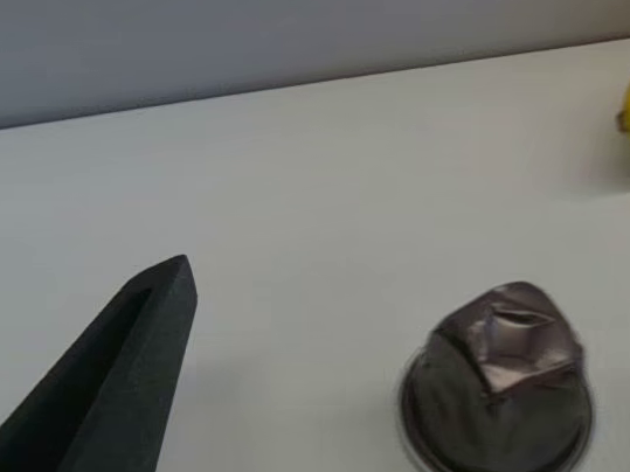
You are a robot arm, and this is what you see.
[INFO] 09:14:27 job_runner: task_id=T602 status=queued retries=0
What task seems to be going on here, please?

Probably picking up the coffee capsule

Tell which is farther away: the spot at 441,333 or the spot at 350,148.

spot at 350,148

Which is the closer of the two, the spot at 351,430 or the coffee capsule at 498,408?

coffee capsule at 498,408

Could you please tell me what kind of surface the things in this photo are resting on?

A plain white tabletop

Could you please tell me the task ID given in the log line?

T602

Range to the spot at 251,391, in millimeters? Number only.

153

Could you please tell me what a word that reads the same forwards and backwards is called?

A palindrome

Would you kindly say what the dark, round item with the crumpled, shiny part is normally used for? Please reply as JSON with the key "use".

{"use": "brewing a single serving of coffee in a machine"}

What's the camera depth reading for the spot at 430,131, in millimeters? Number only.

193

